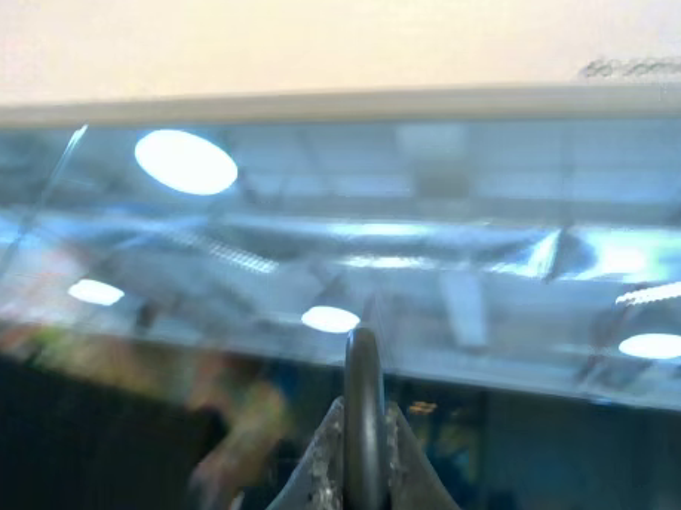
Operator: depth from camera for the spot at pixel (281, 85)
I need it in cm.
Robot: Around 29.3 centimetres.
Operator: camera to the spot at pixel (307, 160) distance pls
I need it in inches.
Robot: Its depth is about 16.2 inches.
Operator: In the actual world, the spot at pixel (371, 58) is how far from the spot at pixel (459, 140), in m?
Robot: It comes to 0.106 metres.
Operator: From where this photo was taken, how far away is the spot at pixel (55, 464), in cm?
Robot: Depth: 109.1 centimetres.
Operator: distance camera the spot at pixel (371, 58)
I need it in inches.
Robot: Approximately 10.9 inches.
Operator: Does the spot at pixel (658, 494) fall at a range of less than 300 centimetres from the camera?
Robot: yep
